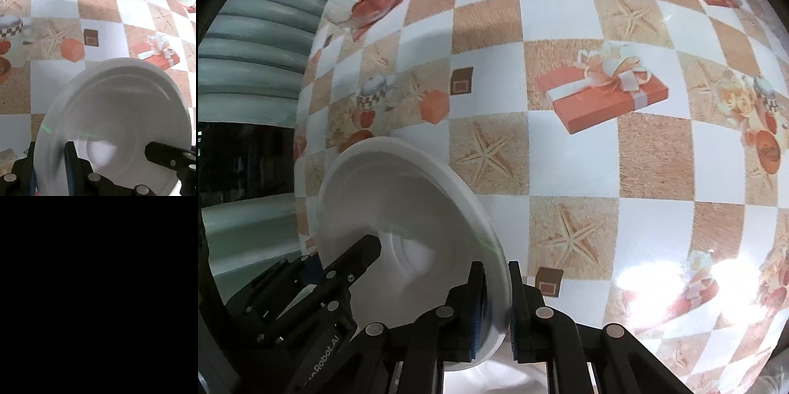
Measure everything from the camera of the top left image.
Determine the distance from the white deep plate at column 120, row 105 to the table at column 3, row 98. About 122 mm
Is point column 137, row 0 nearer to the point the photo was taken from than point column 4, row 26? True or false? False
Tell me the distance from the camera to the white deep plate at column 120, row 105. About 142 mm
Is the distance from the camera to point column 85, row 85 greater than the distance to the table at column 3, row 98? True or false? False
